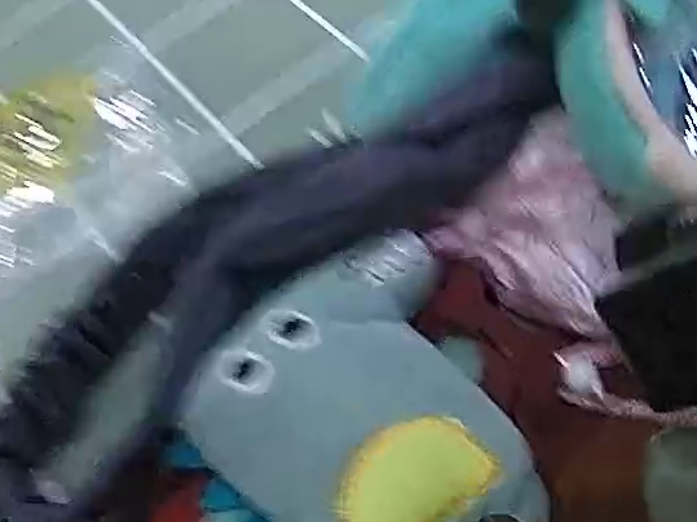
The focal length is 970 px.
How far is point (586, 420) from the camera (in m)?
0.196
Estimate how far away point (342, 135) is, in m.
0.260
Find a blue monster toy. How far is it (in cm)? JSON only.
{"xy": [343, 424], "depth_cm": 17.7}
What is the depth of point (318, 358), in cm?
18.3
